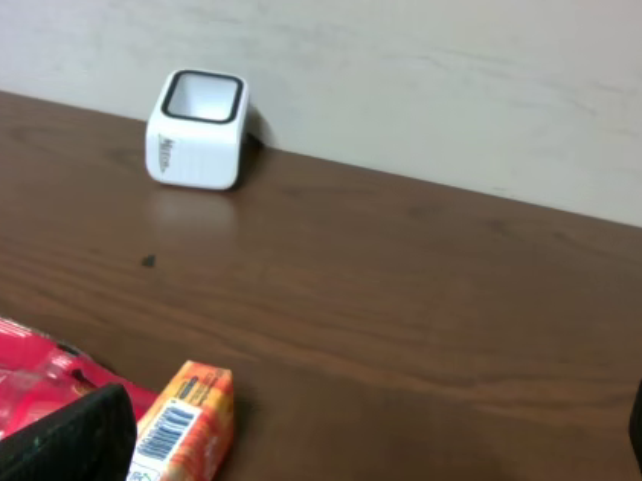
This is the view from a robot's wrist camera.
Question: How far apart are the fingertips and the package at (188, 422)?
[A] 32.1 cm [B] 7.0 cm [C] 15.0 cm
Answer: C

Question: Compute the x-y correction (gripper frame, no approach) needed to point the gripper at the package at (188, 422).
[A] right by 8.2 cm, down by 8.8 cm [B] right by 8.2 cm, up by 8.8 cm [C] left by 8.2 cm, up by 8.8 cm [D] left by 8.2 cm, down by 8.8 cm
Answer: D

